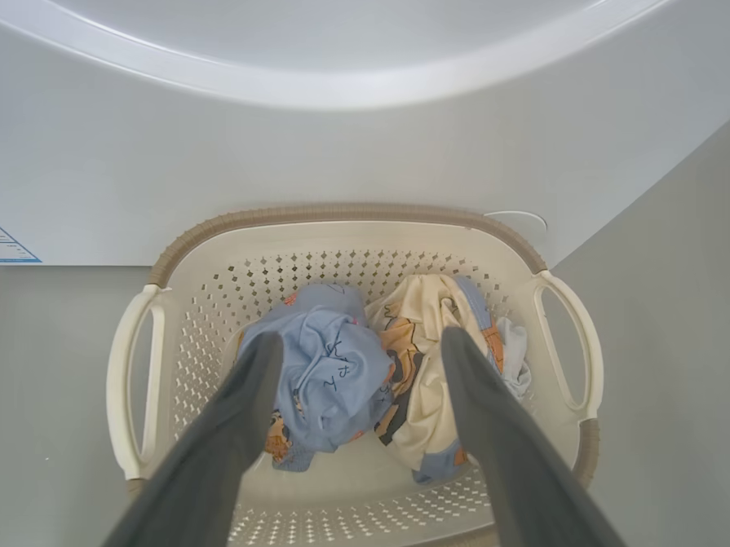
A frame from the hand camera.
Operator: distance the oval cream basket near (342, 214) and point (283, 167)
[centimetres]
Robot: 5.9 cm
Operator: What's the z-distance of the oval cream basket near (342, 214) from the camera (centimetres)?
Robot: 30.5 cm
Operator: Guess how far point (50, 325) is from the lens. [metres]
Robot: 0.357 m
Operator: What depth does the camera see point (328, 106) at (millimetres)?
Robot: 226 mm
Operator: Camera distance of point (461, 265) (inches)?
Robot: 13.7 in
